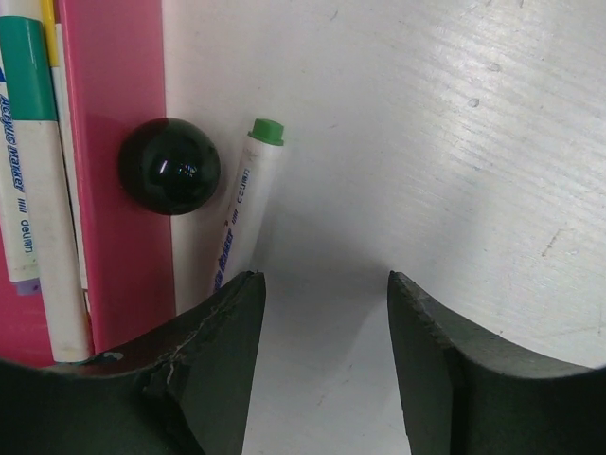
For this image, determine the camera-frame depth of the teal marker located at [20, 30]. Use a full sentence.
Looking through the camera, the teal marker located at [20, 30] is about 0.125 metres away.

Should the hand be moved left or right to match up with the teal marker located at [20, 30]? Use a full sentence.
Horizontally, the teal marker located at [20, 30] is offset from the gripper to the left.

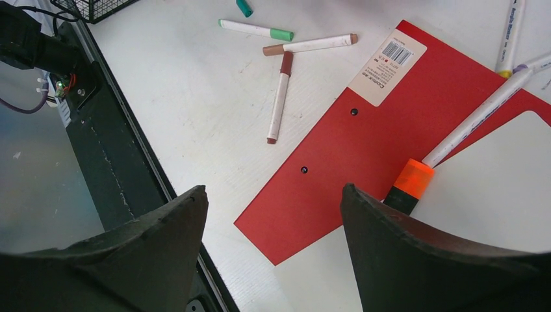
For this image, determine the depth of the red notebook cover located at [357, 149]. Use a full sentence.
Looking through the camera, the red notebook cover located at [357, 149] is about 0.307 metres away.

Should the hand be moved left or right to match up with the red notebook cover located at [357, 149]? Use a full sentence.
Horizontally, the red notebook cover located at [357, 149] is offset from the gripper to the right.

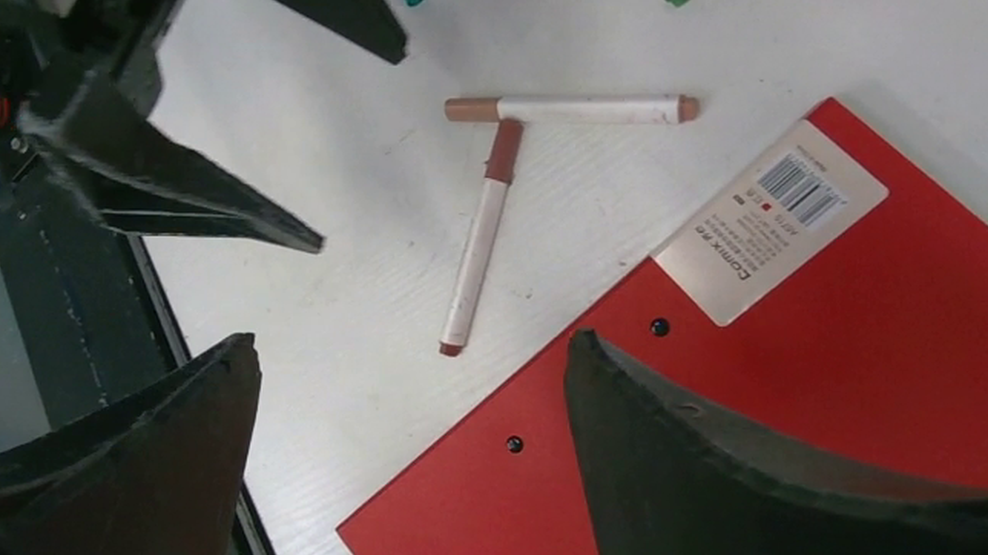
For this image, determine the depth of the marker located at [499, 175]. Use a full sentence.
Looking through the camera, the marker located at [499, 175] is about 0.333 metres away.

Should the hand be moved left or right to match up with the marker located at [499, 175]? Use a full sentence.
Horizontally, the marker located at [499, 175] is offset from the gripper to the right.

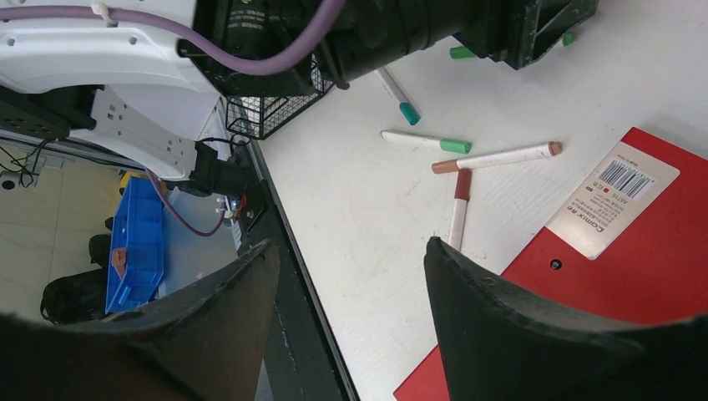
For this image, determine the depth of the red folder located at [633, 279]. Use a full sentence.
Looking through the camera, the red folder located at [633, 279] is about 0.241 metres away.

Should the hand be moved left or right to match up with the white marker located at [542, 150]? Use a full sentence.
Horizontally, the white marker located at [542, 150] is offset from the gripper to the right.

